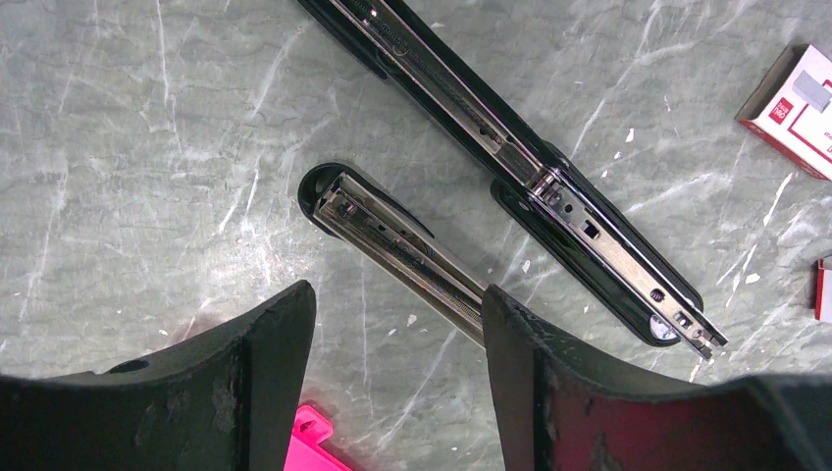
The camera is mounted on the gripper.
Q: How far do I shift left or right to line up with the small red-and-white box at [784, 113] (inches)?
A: right: 7.2 inches
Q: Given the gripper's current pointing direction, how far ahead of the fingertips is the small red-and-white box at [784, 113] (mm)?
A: 95 millimeters
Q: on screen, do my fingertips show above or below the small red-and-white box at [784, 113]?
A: below
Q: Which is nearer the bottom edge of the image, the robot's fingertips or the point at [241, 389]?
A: the point at [241, 389]
